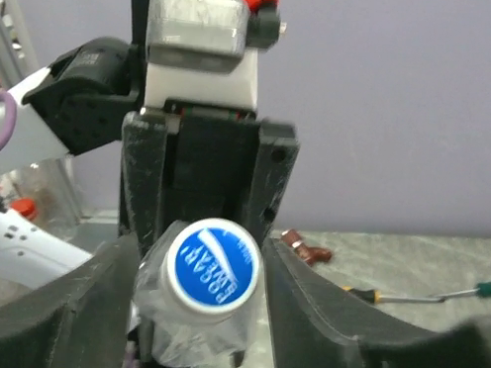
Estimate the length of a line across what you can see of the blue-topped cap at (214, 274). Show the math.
True size ~ 3.0 cm
Endpoints: (214, 219), (214, 314)
Apparent size = 314 - 219 = 95 px
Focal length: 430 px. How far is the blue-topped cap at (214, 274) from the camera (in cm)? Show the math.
Depth = focal length * true size / apparent size = 430 * 3.0 / 95 = 13.6 cm
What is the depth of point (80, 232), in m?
0.821
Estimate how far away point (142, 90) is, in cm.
28.8
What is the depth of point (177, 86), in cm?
22.1
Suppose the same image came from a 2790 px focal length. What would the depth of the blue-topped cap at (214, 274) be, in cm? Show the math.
Depth = focal length * true size / apparent size = 2790 * 3.0 / 95 = 88.1 cm
